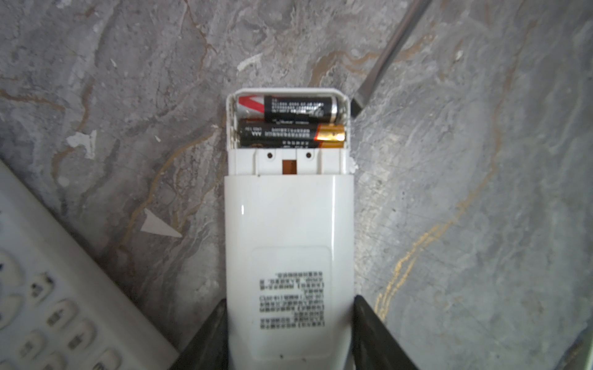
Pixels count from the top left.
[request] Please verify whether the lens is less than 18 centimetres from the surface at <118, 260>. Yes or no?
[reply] yes
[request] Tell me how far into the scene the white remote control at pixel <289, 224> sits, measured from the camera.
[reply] approximately 8.1 centimetres
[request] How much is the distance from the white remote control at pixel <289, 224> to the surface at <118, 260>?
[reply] approximately 8.2 centimetres
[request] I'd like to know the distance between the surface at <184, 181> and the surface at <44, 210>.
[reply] approximately 5.7 centimetres
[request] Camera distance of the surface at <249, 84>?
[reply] approximately 9.8 centimetres
